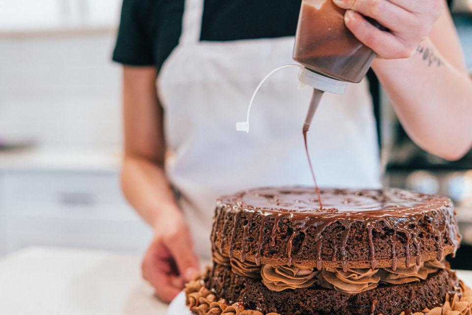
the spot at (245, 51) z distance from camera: 889mm.
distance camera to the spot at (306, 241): 598mm.
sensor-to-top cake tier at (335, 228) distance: 597mm.
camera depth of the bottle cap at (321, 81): 564mm.
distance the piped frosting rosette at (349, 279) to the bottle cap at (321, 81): 178mm.
